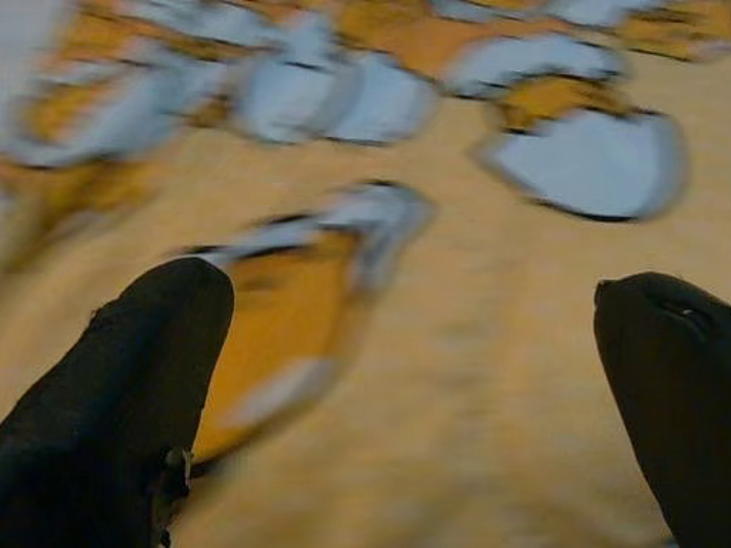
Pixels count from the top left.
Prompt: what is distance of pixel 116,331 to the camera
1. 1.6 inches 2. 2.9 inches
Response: 2. 2.9 inches

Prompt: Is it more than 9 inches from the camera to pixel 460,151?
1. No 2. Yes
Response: 2. Yes

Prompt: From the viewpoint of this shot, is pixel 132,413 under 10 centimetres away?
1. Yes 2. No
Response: 1. Yes

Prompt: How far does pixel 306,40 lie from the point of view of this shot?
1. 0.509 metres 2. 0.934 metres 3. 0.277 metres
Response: 1. 0.509 metres

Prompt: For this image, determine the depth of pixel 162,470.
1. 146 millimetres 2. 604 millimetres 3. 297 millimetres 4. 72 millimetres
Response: 4. 72 millimetres

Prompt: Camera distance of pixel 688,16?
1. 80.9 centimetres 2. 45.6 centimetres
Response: 2. 45.6 centimetres

